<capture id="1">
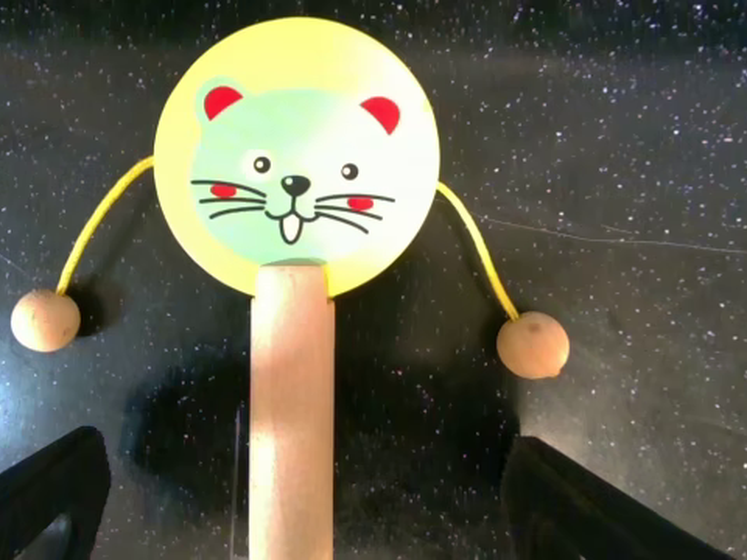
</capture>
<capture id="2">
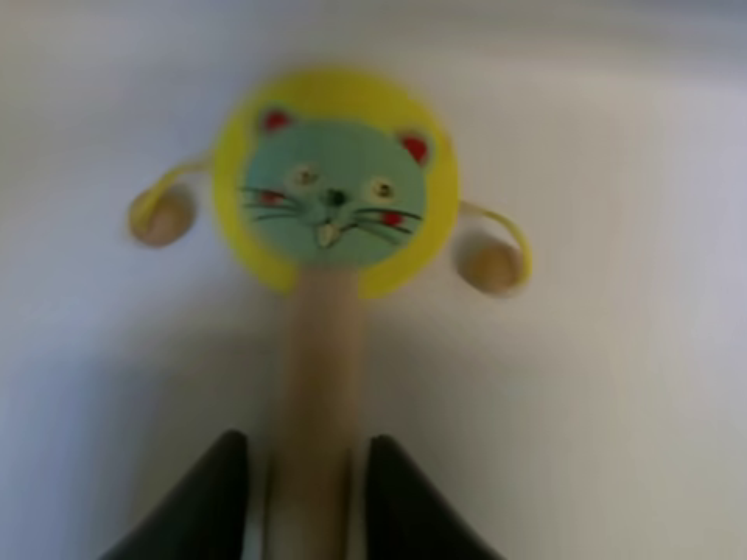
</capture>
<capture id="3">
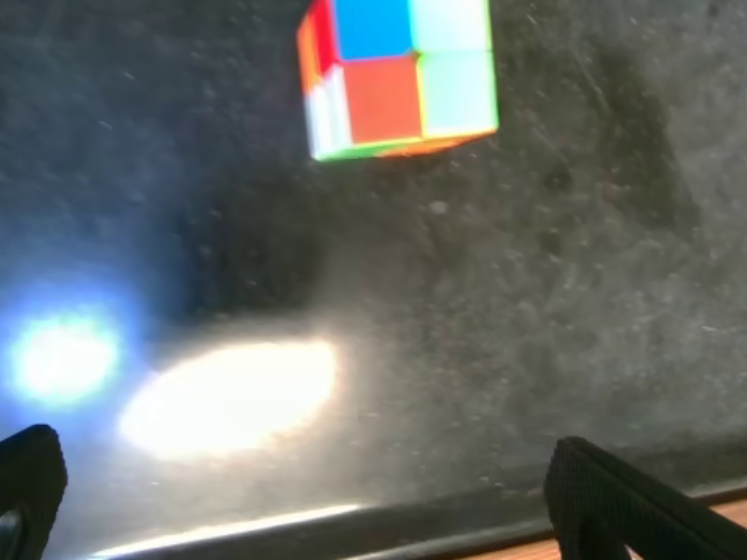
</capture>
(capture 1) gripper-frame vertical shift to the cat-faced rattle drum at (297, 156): 5.4 centimetres up
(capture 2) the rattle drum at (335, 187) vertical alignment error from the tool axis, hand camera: 4.1 centimetres up
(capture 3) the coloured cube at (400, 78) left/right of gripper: Right
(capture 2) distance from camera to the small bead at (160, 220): 10.6 centimetres
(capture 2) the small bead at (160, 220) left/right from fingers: 3.1 centimetres left
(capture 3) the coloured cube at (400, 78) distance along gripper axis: 9.2 centimetres
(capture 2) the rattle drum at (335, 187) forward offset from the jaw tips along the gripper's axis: 3.1 centimetres
